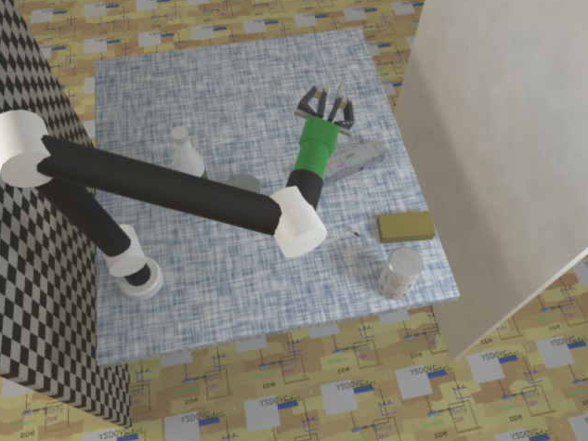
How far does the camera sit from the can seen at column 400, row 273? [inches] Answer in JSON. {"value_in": 36.1}
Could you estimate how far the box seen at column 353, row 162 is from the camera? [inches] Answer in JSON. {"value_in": 44.7}
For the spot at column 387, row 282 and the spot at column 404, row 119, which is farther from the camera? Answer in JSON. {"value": "spot at column 404, row 119"}
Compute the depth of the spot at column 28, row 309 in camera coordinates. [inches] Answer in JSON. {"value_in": 38.3}
